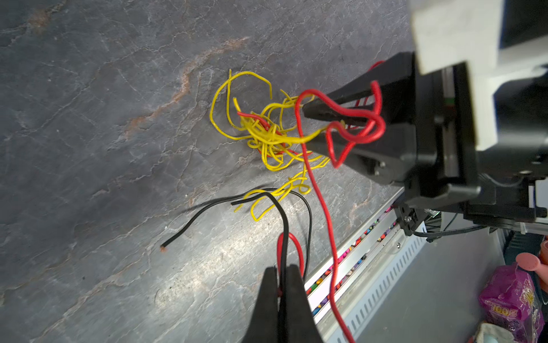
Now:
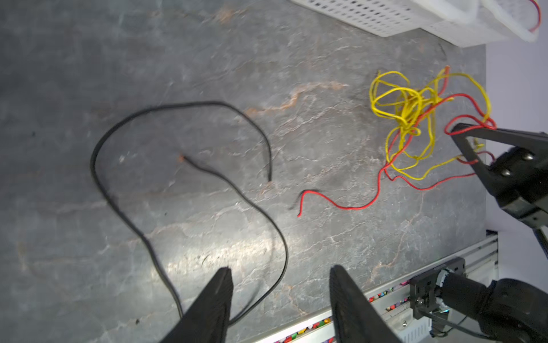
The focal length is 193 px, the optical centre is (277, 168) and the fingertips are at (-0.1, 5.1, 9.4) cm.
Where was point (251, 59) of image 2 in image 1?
[105, 61]
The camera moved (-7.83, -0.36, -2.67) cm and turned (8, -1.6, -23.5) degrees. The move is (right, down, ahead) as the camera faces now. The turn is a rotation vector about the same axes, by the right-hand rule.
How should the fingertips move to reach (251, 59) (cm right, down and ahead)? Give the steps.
Same point in image 1: (105, 61)
Lens distortion: small
Corrected for the turn = (105, 61) rotated by (-8, 1.6, 23.5) degrees = (173, 44)
Disparity in x = 173 - 251 = -78 px
Pixels from centre = 173 - 277 = -104 px
Depth = (focal length · move right - pixels from centre · move ahead) / disparity = (193 · (-7.83) - (-104) · (-2.67)) / (-78) = (-1511.19 - 277.68) / (-78) = -1788.87 / (-78) = 22.9 cm
Right of the camera ≈ -3.1 cm
Down from the camera ≈ -12.1 cm
Offset = (right, down, depth) - fingertips = (-3.1, -12.1, 22.9) - (-0.1, 5.1, 9.4) = (-3.0, -17.2, 13.5) cm
Is that point where the fingertips would close? no
